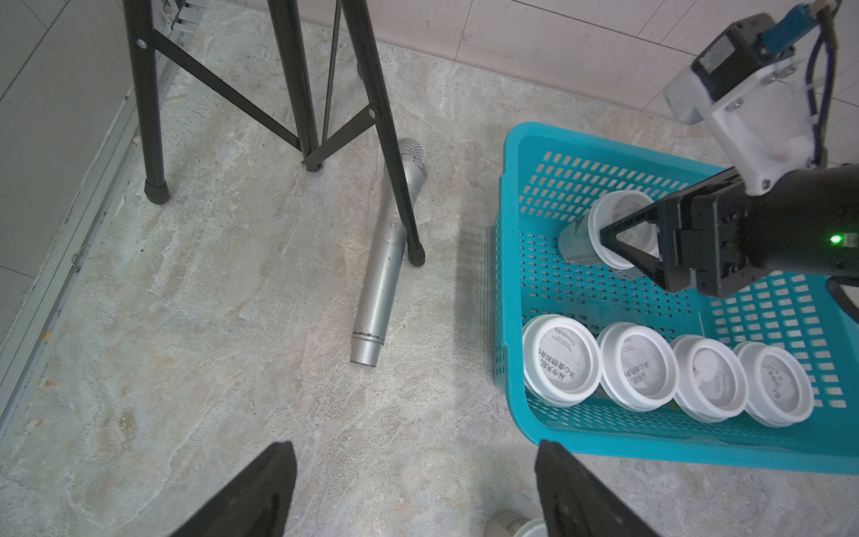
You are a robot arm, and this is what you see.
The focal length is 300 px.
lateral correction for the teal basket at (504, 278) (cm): right 6.6
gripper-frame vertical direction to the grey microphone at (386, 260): down
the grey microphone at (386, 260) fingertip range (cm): 21.2
